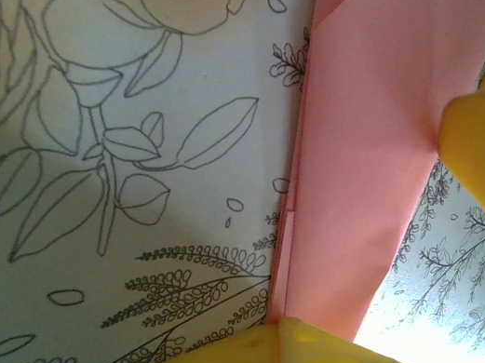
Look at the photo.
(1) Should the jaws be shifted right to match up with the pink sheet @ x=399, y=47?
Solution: yes
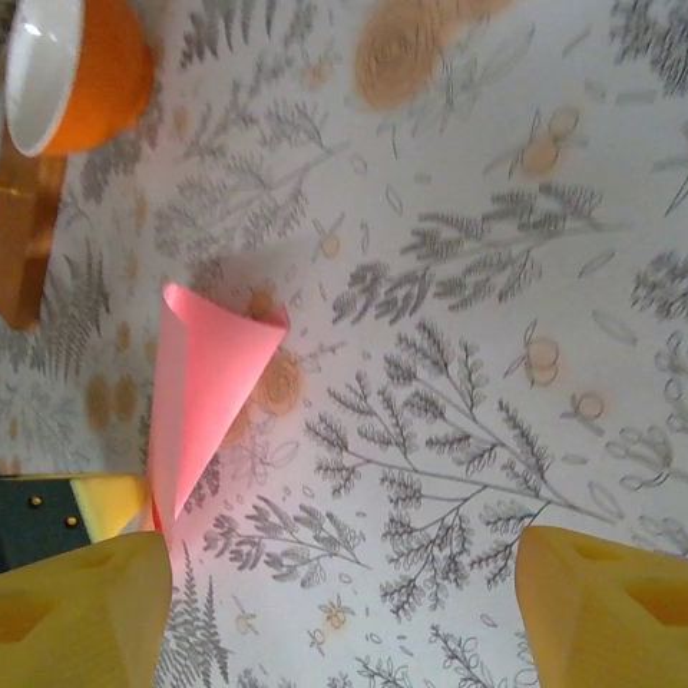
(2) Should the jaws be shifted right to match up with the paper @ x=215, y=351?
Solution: no
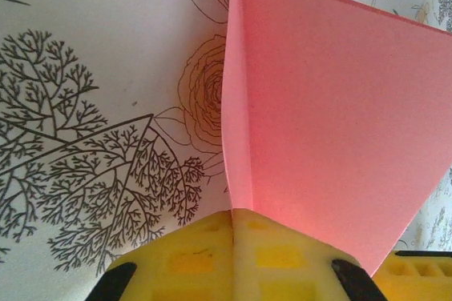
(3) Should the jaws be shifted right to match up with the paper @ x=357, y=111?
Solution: yes
